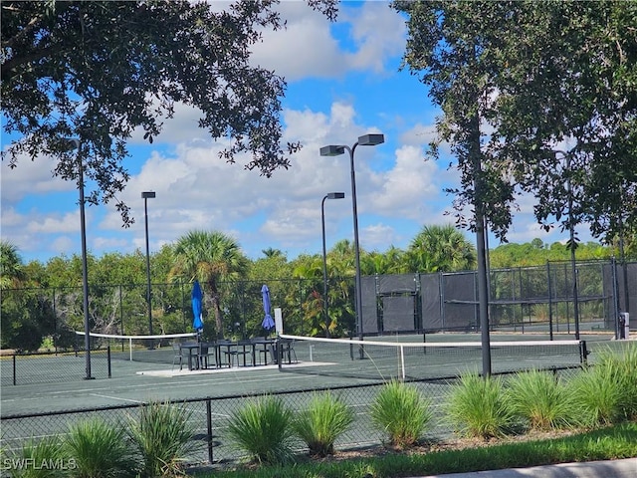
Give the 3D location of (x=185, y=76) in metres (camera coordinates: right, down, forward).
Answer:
(-1.27, -1.55, 9.31)

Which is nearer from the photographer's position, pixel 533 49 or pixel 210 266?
pixel 533 49

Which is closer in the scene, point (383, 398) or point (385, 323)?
point (383, 398)

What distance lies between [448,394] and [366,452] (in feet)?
6.24

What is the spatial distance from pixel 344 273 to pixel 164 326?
30.1ft

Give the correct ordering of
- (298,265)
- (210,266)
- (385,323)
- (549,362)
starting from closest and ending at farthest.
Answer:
(549,362), (385,323), (210,266), (298,265)

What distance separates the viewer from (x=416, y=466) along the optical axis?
10398mm

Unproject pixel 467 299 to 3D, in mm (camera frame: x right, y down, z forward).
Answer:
(5996, 2427, 39344)

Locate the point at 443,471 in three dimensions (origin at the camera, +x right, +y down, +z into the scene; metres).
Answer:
(1.33, 2.48, 10.41)

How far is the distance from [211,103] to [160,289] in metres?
38.1

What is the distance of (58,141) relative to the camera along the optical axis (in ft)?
34.1

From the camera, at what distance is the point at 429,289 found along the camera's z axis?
133 ft

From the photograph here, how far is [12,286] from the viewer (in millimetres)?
41812

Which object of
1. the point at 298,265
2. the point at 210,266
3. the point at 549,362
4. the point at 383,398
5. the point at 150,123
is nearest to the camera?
the point at 150,123

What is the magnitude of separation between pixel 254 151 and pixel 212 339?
36.2 meters

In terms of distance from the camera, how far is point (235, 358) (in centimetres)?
3400

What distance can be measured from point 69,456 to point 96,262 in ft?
145

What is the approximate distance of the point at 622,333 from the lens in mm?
32625

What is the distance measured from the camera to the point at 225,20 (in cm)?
919

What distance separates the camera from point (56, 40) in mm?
9047

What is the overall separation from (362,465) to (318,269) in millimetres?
37631

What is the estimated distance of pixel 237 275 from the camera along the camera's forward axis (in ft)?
152

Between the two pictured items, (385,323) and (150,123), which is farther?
(385,323)
